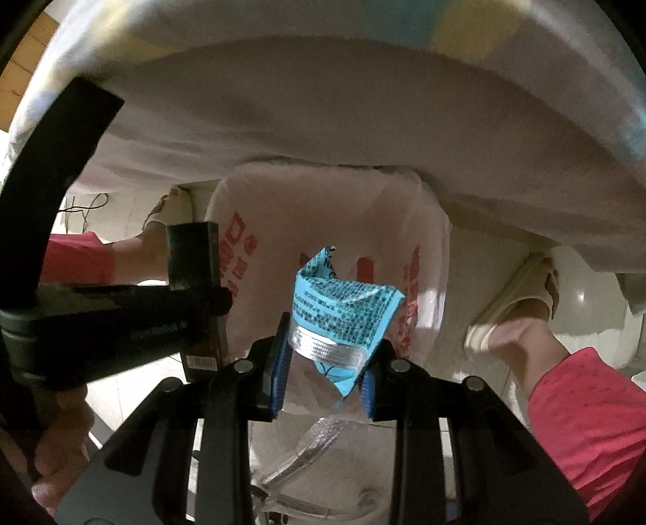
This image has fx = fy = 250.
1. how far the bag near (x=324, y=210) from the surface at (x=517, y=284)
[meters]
0.365
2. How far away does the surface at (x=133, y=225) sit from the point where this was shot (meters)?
0.536
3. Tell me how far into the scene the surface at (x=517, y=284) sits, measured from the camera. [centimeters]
34.5
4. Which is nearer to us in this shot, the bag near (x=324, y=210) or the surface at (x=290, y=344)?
surface at (x=290, y=344)
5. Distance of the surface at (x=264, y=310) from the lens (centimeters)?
33.0
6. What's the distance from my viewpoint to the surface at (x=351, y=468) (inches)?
14.7
